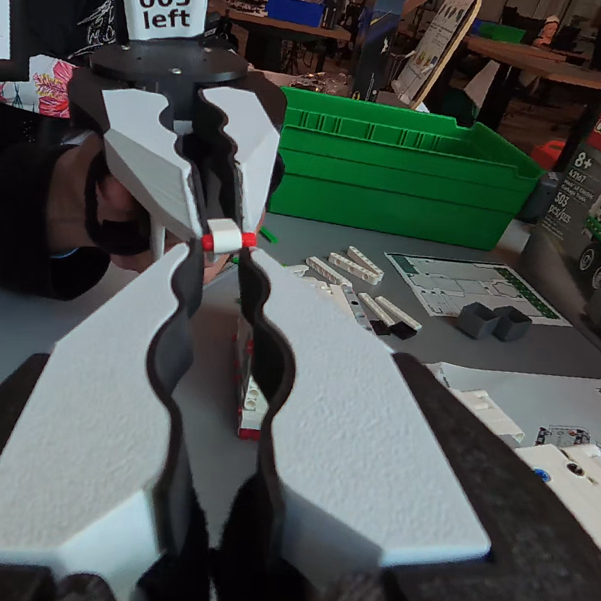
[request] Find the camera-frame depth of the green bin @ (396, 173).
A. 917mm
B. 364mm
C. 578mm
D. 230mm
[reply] C
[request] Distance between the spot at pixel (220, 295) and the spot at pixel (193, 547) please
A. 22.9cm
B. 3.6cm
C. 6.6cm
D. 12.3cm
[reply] A
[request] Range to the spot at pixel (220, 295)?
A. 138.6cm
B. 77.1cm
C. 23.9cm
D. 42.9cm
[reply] D
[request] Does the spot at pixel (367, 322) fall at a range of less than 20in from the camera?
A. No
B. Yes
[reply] B
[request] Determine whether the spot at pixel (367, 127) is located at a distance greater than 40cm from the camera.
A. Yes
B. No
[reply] A
